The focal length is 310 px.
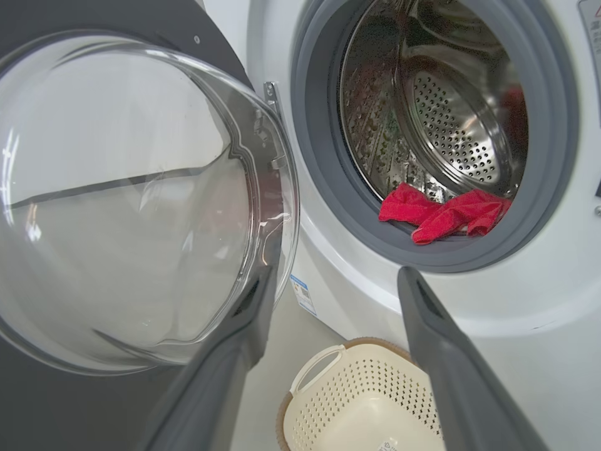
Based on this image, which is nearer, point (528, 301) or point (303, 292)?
point (528, 301)

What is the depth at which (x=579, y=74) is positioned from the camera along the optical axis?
0.180m

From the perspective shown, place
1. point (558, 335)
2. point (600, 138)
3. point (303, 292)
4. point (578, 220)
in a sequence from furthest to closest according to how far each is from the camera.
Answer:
point (303, 292) → point (558, 335) → point (578, 220) → point (600, 138)

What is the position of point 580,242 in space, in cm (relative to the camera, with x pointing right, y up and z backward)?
(22.8, -1.4, -22.8)

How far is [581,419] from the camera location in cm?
28.4

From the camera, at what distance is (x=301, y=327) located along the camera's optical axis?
71.0 cm

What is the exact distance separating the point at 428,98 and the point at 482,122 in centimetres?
11.4

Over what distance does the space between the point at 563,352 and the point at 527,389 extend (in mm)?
88

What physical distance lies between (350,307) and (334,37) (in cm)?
42.1

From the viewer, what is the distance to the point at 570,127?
197 mm

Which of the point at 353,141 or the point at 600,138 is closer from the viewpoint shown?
the point at 600,138

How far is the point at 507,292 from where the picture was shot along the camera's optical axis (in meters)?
0.306

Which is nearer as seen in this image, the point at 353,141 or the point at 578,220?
the point at 578,220

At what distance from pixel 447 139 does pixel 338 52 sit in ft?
1.094

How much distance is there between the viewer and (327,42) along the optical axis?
354 mm

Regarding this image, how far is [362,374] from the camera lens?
53.3 cm

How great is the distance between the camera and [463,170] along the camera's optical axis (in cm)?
60.2

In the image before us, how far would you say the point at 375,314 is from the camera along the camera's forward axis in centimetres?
49.3

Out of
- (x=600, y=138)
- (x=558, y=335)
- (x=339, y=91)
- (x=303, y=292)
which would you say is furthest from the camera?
(x=303, y=292)

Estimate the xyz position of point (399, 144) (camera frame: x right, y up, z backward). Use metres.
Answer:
(0.204, 0.167, -0.617)

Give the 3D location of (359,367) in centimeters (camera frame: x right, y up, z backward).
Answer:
(10.2, -24.7, -52.8)

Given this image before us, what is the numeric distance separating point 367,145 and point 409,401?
0.443 metres

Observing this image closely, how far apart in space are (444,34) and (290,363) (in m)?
0.697
